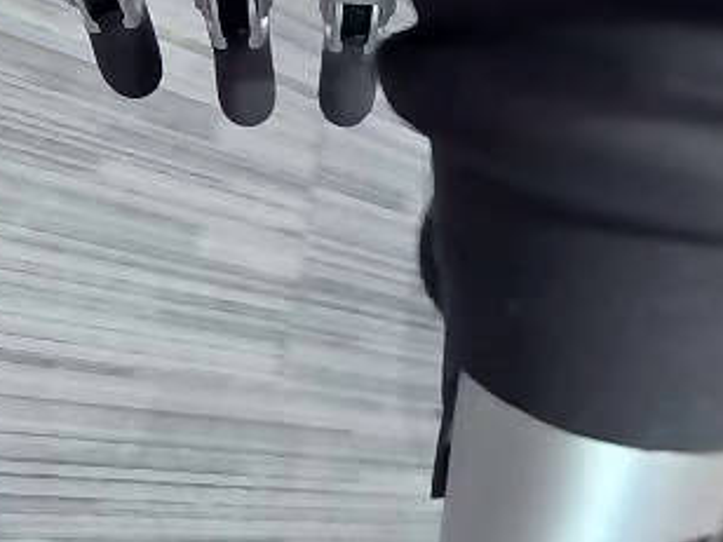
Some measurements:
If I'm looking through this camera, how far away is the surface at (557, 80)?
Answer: 5.8 centimetres
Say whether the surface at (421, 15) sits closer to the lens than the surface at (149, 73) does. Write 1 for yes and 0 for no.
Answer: 1
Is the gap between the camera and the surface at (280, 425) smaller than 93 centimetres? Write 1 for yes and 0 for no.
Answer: 1
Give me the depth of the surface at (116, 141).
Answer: 56.8 centimetres
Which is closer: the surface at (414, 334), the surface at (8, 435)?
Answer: the surface at (8, 435)
